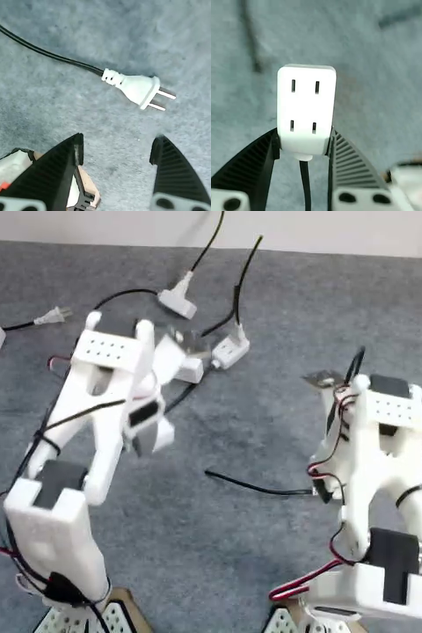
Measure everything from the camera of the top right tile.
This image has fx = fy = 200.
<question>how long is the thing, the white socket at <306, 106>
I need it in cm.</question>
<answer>5.6</answer>
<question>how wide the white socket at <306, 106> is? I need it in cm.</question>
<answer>3.4</answer>
